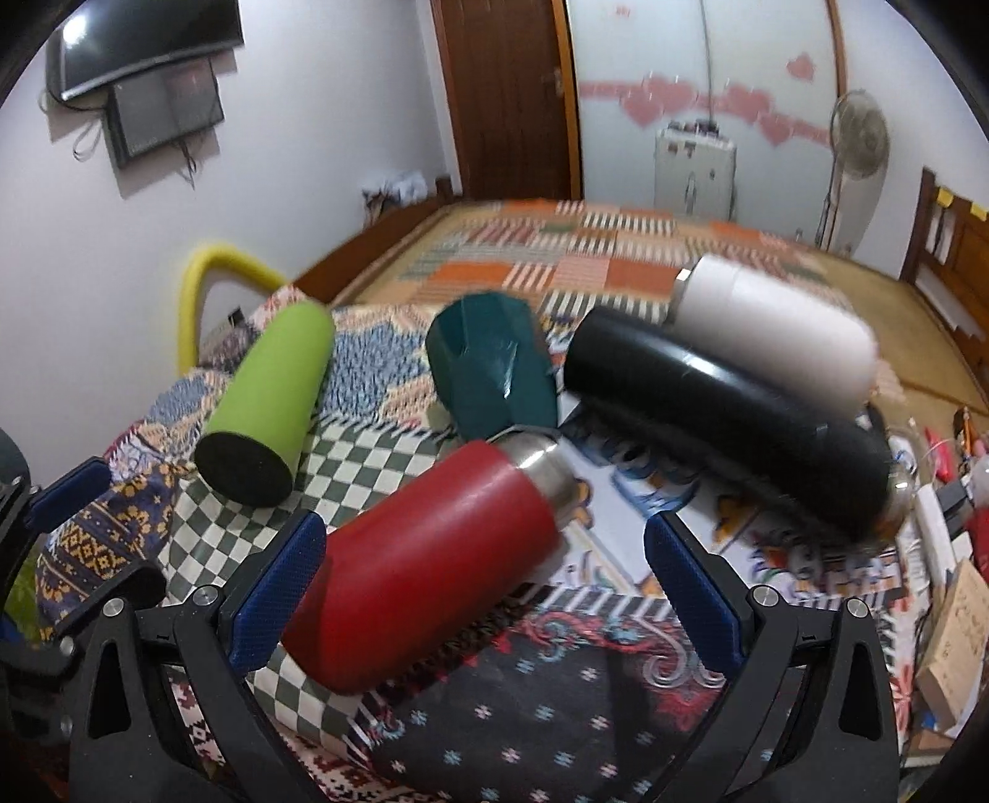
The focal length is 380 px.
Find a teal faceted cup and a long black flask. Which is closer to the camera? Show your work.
Teal faceted cup: pixel (495, 371), depth: about 17.7 cm
Long black flask: pixel (730, 402), depth: about 14.7 cm
Compare the depths: 14.7 < 17.7
Closer: long black flask
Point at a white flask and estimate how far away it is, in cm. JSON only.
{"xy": [779, 328], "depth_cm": 15.9}
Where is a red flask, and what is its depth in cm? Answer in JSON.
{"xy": [433, 556], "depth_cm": 11.6}
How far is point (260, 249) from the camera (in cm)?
117.4
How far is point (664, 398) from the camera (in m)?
0.17
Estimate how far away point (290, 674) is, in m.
0.13
